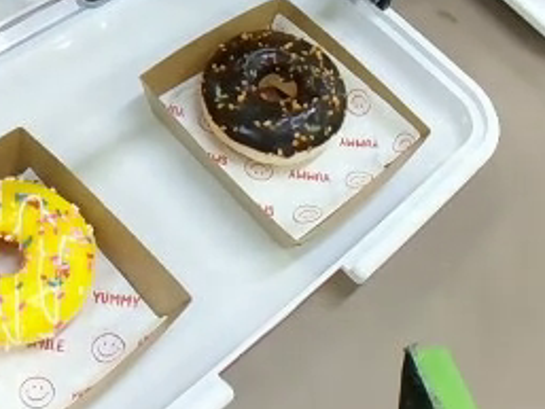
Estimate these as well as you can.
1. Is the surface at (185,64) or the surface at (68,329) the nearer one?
the surface at (68,329)
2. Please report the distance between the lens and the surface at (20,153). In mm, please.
424 millimetres
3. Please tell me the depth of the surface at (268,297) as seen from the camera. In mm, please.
430 millimetres
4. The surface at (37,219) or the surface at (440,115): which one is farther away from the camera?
the surface at (440,115)
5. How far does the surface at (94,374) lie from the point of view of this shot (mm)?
392 millimetres
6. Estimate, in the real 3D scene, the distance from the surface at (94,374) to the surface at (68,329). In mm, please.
29 millimetres
